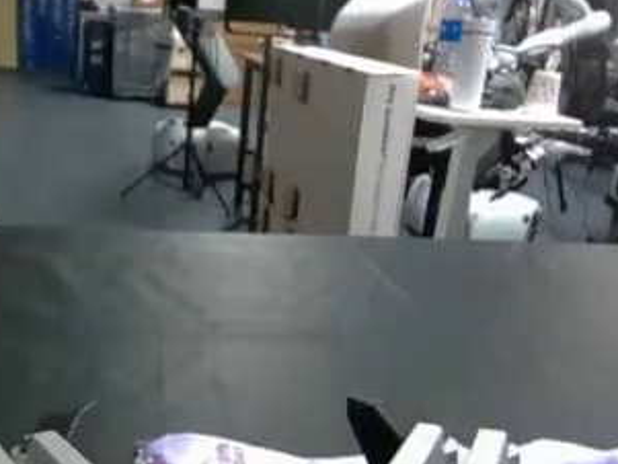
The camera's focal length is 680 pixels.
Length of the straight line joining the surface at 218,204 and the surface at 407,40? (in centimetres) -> Best guess: 133.7cm.
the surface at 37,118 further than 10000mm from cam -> No
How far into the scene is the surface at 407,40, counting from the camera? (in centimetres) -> 250.4cm.
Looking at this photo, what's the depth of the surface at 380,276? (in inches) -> Somewhere near 22.6in.
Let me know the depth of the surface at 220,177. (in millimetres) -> 3788mm, roughly.
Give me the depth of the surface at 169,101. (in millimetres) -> Its depth is about 5967mm.
